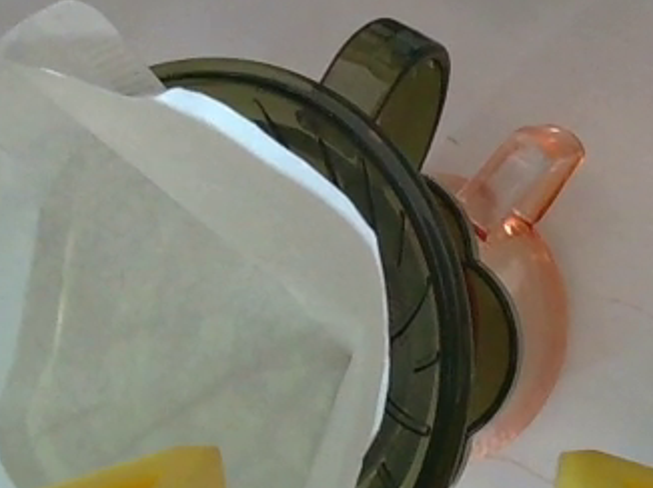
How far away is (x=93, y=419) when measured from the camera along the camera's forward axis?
14.1cm

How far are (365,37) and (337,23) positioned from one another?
17.7 centimetres

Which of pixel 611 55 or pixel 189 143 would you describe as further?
pixel 611 55

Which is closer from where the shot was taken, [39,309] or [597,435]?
[39,309]

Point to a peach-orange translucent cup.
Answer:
[539, 263]

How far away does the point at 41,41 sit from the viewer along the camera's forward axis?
12.8cm

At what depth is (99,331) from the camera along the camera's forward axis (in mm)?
141

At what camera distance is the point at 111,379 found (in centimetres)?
14.1

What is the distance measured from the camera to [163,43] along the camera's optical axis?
1.132ft

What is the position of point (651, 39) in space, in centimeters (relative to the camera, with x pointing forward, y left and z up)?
(26.7, -11.5, 7.2)

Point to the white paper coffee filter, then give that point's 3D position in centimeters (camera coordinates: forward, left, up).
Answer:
(145, 307), at (13.8, 3.1, -1.1)

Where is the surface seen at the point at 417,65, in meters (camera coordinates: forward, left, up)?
(0.145, -0.017, 0.033)

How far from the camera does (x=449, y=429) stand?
0.136 metres

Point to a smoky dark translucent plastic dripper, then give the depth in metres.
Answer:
[419,251], 0.134 metres

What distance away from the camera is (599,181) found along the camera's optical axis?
0.272 metres

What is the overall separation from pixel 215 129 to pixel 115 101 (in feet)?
0.058

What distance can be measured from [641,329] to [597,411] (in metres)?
0.032

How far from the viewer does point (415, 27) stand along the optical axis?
0.301 metres
